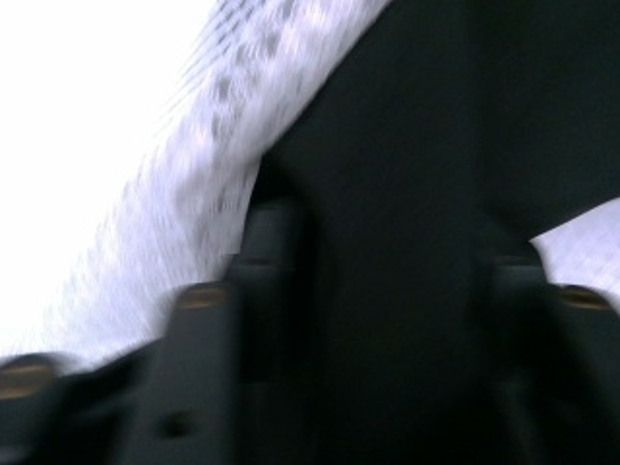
Looking through the camera, the surface at <206, 343> is about 6.3cm away.
Of the surface at <427, 326> and the surface at <88, 194>, the one sitting further away is the surface at <88, 194>.
Seen from the camera, the surface at <394, 41> lies at a depth of 8.2cm.
